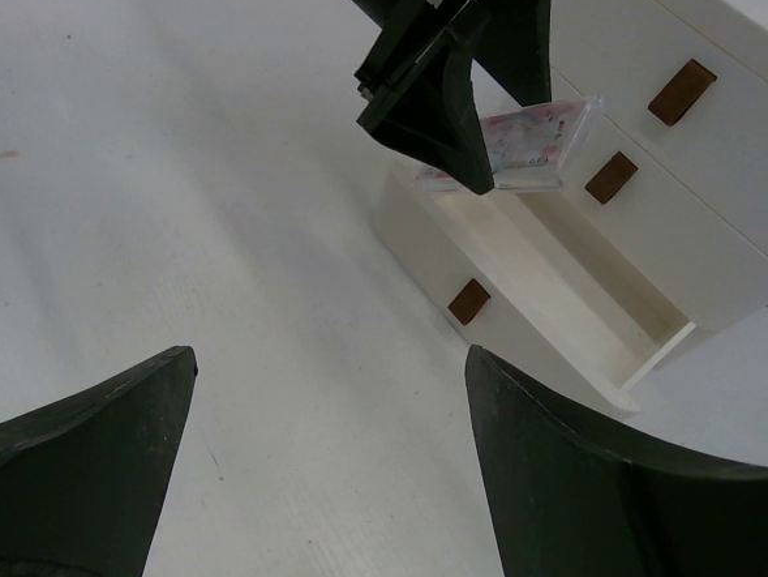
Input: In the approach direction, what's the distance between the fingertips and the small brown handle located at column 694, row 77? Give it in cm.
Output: Approx. 23.0 cm
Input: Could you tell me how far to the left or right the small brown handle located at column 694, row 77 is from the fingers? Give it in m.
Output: Right 0.220 m
